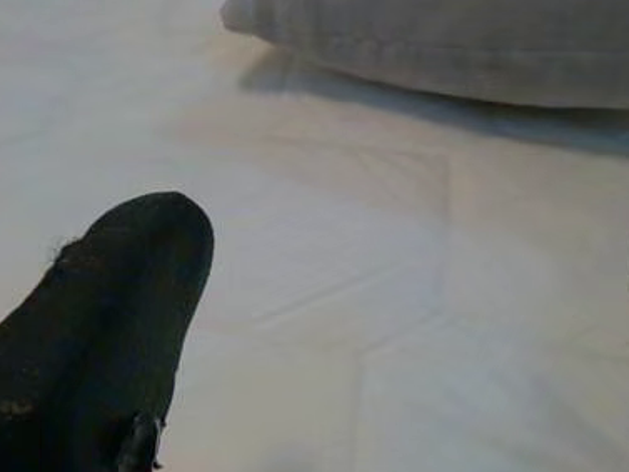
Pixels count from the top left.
Input: Would the point at x=115, y=471 be more than 0.04 m from the camera in this shot?
Output: yes
Input: ok so the point at x=628, y=152 and the point at x=279, y=469, which one is further away from the camera in this shot
Output: It would be the point at x=628, y=152.
Input: How much distance separates the camera from the point at x=25, y=19 in m?
Output: Close to 0.438 m.
Input: How far does the point at x=115, y=471 sit from the point at x=25, y=19 in m?
Output: Just about 0.429 m.
